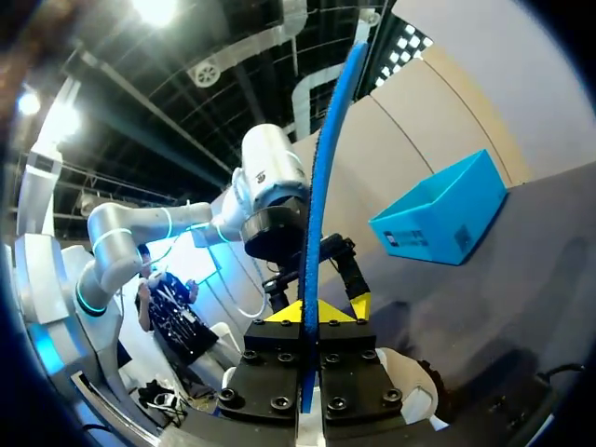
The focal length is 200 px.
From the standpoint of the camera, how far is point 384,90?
163.2 centimetres

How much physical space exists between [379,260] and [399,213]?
0.283 meters

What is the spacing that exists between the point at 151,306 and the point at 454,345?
5.306 feet

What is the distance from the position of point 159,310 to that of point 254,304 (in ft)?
3.161

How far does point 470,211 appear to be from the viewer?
309mm

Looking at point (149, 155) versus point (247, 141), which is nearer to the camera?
point (247, 141)

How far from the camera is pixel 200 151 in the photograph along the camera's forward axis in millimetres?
4719

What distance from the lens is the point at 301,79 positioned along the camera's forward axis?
4142mm

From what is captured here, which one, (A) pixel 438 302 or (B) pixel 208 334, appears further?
(B) pixel 208 334

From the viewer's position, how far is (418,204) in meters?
0.673

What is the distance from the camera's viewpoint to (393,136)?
69.88 inches

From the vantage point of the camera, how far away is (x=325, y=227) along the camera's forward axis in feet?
6.287

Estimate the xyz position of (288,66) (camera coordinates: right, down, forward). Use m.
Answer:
(-0.569, -4.059, 3.626)

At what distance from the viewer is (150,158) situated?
11.305ft

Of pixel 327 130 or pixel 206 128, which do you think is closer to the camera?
pixel 327 130

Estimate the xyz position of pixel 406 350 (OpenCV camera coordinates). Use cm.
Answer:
(14.1, 17.9, 22.3)

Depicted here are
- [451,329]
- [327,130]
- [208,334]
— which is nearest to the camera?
[327,130]

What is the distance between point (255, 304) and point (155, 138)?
445.4cm

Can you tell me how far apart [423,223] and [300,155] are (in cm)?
181.3

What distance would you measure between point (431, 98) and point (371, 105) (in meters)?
0.693

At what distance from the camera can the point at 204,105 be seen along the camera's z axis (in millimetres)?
3541

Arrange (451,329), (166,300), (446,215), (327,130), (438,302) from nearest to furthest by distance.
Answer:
(327,130)
(451,329)
(438,302)
(446,215)
(166,300)

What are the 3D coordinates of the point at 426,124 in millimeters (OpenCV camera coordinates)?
(1199, -1083, 1555)
